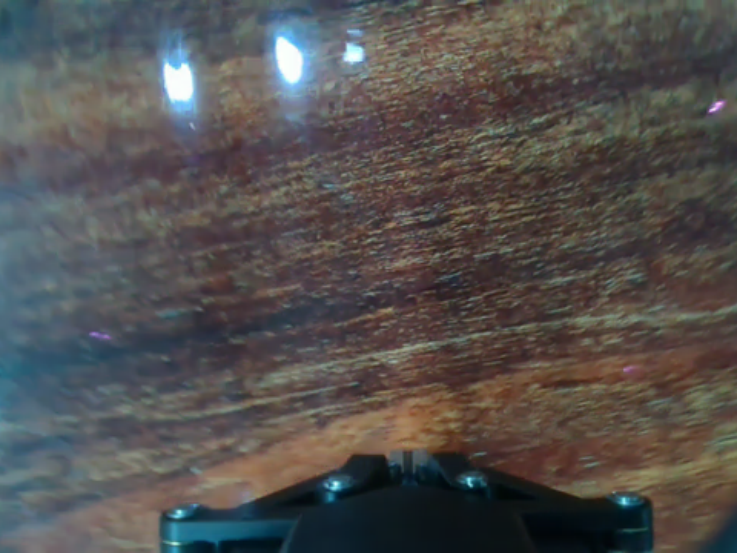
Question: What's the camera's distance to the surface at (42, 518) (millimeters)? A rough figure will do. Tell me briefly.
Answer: Roughly 277 mm from the viewpoint.

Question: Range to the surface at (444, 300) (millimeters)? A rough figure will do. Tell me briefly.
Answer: The camera is 280 mm from the surface at (444, 300).

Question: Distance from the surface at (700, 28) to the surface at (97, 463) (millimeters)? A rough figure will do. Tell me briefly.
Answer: Best guess: 300 mm.

